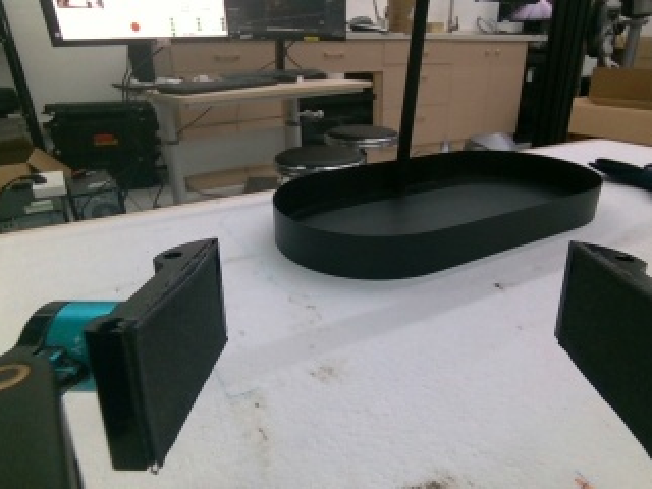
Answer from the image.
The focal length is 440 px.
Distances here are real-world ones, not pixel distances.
The segment joining the point at (272, 147) and the point at (214, 47) has a length of 0.73 metres.
Measured from the camera, the point at (455, 45) is 2.57 metres away.
Relative to the camera, the point at (214, 47) sits at a depth of 2.38 metres.
From the look of it, the point at (272, 147) is 2.11 metres from the camera.
The z-distance from the camera to the point at (15, 308) is 0.27 metres.
Of the point at (241, 455) and the point at (575, 51), the camera is farther from the point at (575, 51).
In this image, the depth of the point at (43, 129) is roughly 2.52 metres.
